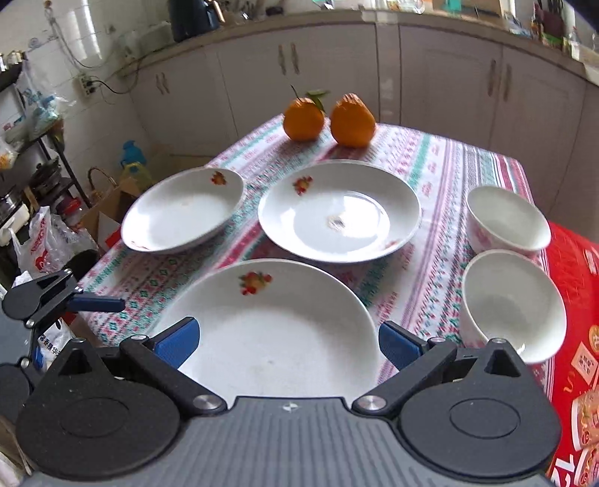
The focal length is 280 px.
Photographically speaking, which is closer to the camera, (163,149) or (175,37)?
(175,37)

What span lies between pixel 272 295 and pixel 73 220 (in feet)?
4.881

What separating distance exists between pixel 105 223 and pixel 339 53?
111.1 cm

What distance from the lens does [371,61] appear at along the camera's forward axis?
0.821 m

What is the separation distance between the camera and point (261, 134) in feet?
1.780

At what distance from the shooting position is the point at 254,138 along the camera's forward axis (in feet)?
1.760

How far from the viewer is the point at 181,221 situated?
0.365 m

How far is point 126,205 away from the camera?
3.393ft

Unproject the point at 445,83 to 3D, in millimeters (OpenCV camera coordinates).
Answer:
(560, -625, 744)

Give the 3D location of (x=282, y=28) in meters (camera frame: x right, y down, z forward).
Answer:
(-0.031, -0.921, 0.843)

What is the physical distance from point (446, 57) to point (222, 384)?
1.100m

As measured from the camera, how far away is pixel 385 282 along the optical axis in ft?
0.854

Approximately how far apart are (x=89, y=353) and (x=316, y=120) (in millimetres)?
492

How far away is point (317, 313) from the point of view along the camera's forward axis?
23.4 cm

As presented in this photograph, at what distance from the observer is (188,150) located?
1632mm

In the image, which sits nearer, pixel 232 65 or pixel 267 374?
pixel 267 374

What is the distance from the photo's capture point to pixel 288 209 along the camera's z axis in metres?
0.340

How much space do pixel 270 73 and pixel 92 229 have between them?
1012mm

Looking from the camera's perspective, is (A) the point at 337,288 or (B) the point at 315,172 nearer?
(A) the point at 337,288

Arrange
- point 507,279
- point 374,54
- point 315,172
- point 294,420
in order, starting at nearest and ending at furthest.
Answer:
point 294,420, point 507,279, point 315,172, point 374,54

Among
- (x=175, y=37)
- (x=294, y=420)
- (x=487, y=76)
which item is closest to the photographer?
(x=294, y=420)

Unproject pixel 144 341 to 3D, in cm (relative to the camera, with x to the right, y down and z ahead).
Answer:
(-5.7, 3.3, 9.4)

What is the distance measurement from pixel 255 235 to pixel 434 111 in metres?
0.942
